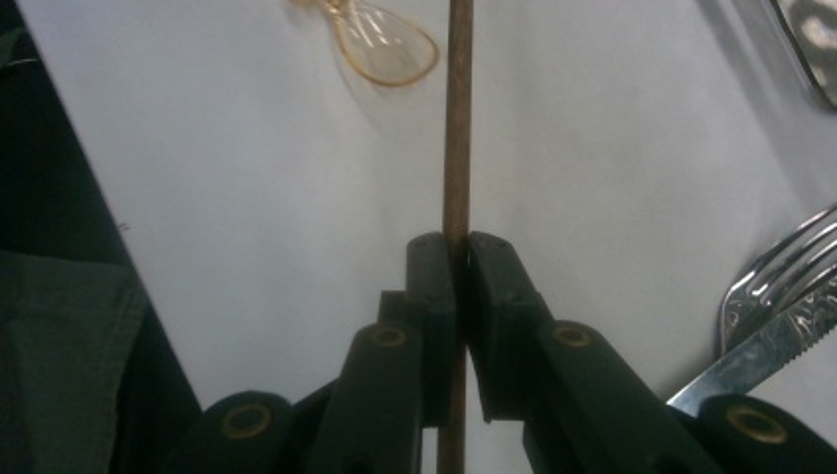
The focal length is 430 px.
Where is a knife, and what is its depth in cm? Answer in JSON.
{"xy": [804, 322], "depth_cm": 14.9}
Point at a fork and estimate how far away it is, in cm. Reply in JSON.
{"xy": [798, 263], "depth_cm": 15.7}
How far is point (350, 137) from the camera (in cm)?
15.0
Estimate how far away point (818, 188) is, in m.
0.160
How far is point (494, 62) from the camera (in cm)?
15.6
